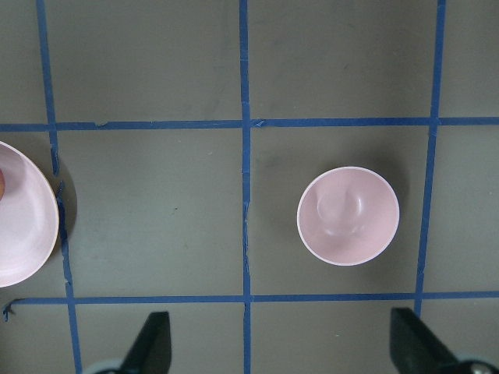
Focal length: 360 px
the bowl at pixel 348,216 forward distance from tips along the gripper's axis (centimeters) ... 31
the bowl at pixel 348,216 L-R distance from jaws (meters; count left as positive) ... -0.11
